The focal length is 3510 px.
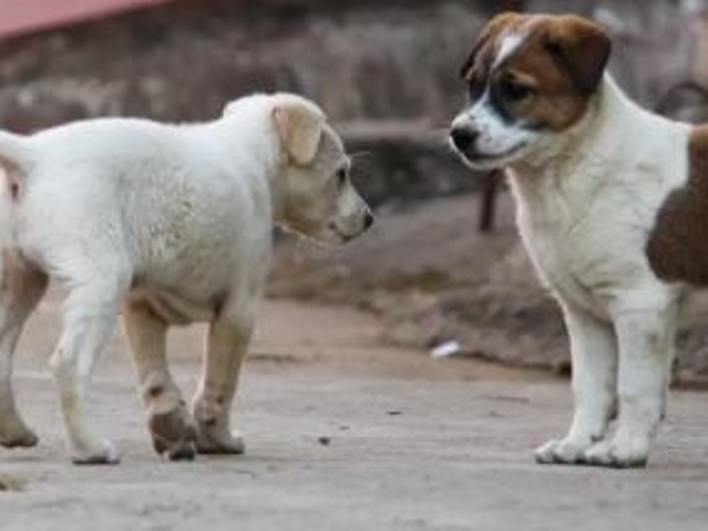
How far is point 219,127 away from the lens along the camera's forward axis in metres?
7.96

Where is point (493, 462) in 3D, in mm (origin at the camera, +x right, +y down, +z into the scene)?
(297, 421, 7490)

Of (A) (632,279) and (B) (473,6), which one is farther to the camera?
(B) (473,6)

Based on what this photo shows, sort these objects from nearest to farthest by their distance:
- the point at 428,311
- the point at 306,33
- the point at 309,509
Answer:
the point at 309,509
the point at 428,311
the point at 306,33

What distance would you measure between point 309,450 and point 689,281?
3.15 feet

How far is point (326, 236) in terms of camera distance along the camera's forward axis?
27.1 feet

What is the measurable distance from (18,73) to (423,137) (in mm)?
2107

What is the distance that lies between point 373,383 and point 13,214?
2.74 metres

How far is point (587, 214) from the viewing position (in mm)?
7441

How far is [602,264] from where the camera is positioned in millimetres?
7415

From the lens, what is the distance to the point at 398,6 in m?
15.5

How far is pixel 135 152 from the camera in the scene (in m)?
7.45

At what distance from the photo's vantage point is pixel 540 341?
35.8 ft

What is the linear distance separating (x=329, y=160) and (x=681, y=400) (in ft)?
6.20

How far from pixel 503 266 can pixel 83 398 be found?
4852mm

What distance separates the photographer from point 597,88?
748 cm

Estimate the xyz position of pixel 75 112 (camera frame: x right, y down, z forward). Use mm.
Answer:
(-1195, -656, 15054)

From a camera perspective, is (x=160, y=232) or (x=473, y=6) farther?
(x=473, y=6)

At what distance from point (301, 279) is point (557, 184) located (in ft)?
18.1

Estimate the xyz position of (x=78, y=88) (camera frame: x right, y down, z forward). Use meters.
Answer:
(-1.19, -0.77, 15.15)

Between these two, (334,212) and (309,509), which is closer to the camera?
(309,509)

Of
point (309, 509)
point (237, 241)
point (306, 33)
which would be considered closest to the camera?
point (309, 509)

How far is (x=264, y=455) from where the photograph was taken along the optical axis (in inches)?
303
